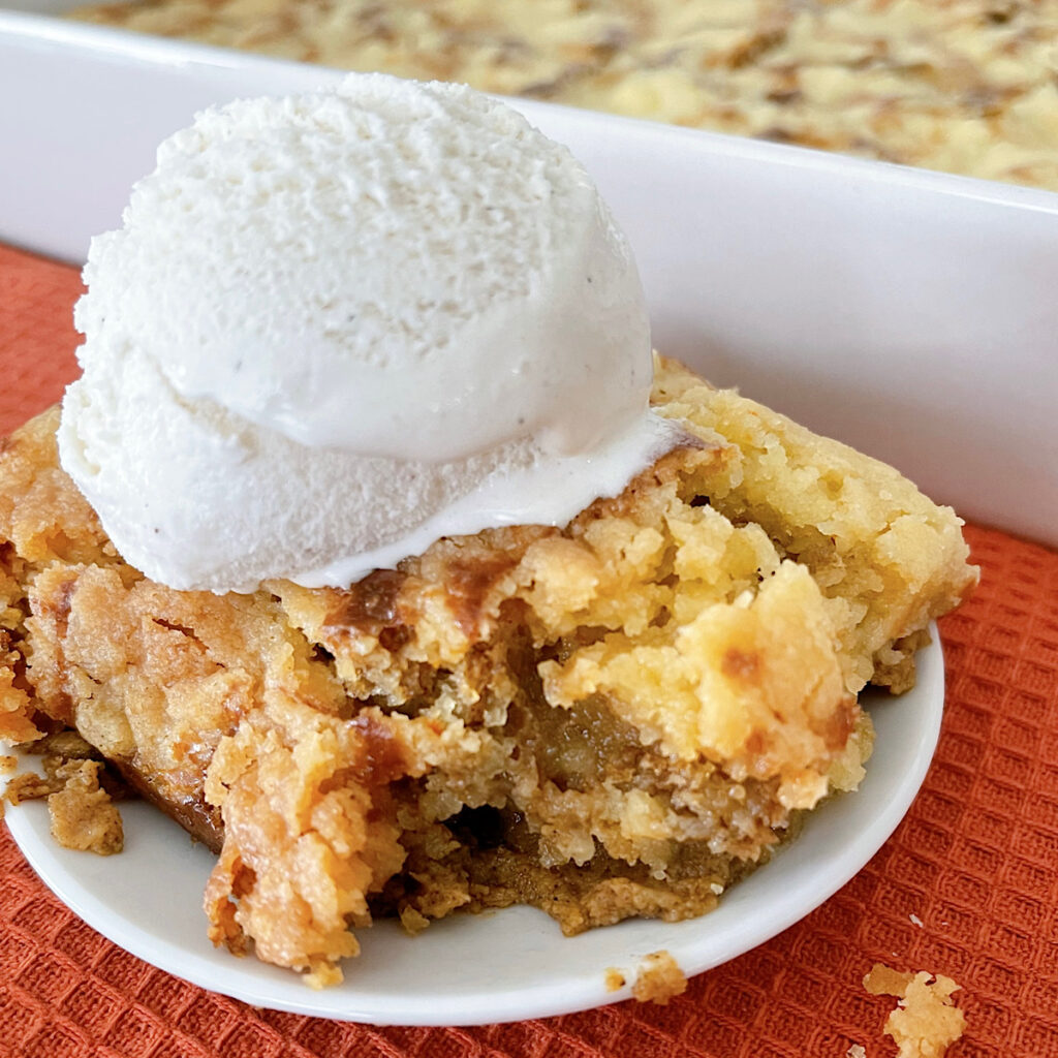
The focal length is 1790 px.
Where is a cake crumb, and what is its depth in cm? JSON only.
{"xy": [85, 811], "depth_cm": 18.0}
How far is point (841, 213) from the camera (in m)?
0.232
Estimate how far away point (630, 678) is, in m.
0.170
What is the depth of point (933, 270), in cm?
23.0
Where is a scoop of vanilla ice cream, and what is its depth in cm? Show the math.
Pixel: (351, 341)
Endpoints: (63, 422), (630, 260)
Span in the image = sqrt((630 - 63)**2 + (422 - 260)**2) = 590 px
Real span ~ 5.8 cm
Depth = focal length * real span / span in the image = 1790 * 5.8 / 590 = 17.6 cm
